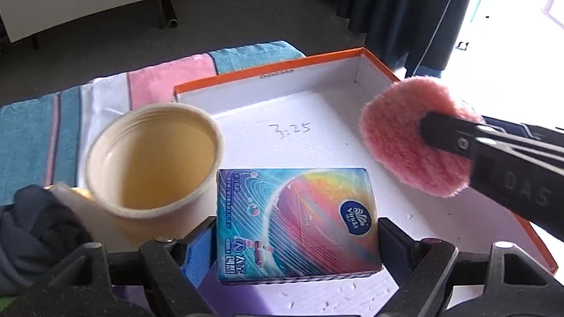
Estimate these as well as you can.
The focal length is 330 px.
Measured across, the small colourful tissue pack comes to 6.5cm.
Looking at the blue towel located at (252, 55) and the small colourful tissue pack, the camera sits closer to the small colourful tissue pack.
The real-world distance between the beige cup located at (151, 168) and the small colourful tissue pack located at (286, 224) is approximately 13.1cm.
